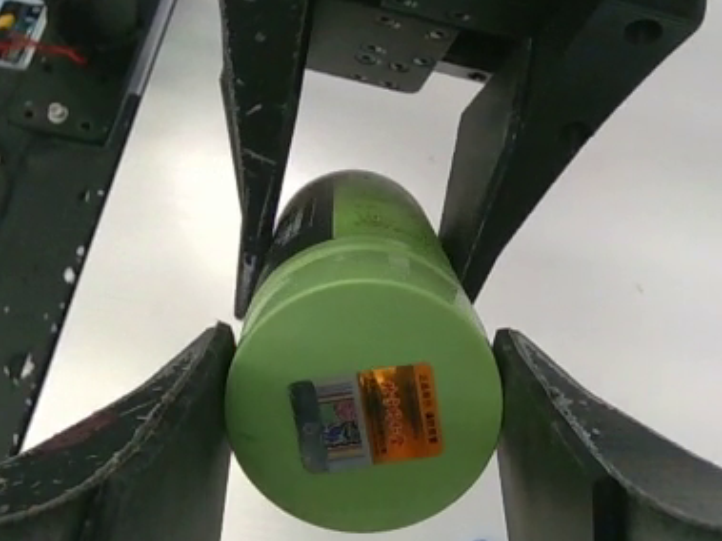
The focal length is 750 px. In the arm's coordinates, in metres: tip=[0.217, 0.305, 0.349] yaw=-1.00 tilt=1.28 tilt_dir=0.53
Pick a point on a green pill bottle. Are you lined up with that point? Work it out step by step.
Green pill bottle: pixel (364, 391)
Going straight down, the gripper lands at: (369, 351)
Offset right in the picture ≈ -0.003 m
Offset up in the picture ≈ -0.011 m
Picture right, in the arm's axes = (cos(yaw), sin(yaw)) = (cos(-1.00), sin(-1.00)) = (0.540, -0.841)
Picture up, in the arm's axes = (-sin(yaw), cos(yaw)) = (0.841, 0.540)
Move = offset right × picture right + offset up × picture up = -0.003 × (0.540, -0.841) + (-0.011) × (0.841, 0.540) = (-0.011, -0.003) m
Goal = tip + move = (0.217, 0.305) + (-0.011, -0.003) = (0.206, 0.302) m
Distance to move = √((-0.011)² + (-0.003)²) = 0.011 m
Lined up (within 0.02 m)? 0.011 < 0.02, so yes
